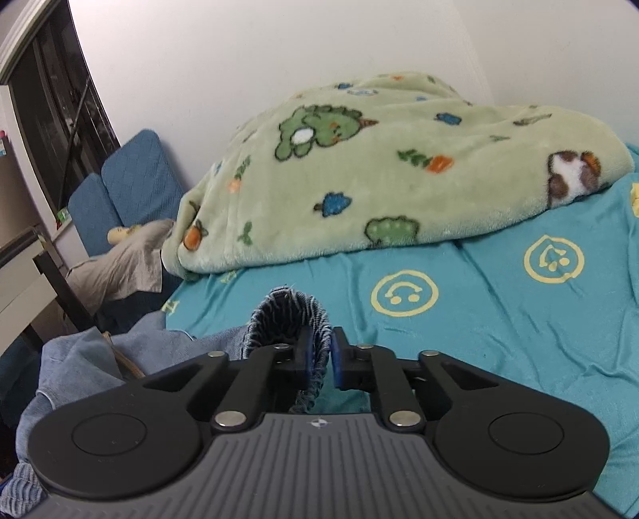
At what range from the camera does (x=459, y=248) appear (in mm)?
332

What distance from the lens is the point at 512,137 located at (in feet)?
1.099

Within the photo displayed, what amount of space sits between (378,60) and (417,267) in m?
0.846

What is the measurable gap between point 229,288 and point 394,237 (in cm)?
27.1

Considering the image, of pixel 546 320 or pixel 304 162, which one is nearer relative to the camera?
pixel 546 320

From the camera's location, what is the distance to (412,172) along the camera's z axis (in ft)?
1.276

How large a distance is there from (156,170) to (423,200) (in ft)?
3.311

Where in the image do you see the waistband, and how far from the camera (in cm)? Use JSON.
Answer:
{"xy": [288, 315], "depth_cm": 14.3}

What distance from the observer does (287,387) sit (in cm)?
9.0

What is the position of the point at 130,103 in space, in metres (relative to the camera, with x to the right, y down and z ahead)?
(-0.775, -0.644, 0.915)

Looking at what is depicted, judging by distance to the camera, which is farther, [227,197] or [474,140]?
[227,197]

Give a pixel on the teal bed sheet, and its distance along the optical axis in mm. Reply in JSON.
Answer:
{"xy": [499, 319], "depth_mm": 218}

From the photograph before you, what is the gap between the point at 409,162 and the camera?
399 millimetres

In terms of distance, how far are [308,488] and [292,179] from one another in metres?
0.467

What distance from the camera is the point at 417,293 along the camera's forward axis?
0.929ft

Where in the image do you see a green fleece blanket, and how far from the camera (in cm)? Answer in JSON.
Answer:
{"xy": [391, 168], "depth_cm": 40.3}

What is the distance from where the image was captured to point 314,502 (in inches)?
1.36

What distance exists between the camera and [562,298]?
0.191 meters

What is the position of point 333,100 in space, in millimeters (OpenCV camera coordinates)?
(28, -326, 543)

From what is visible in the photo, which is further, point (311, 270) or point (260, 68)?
point (260, 68)
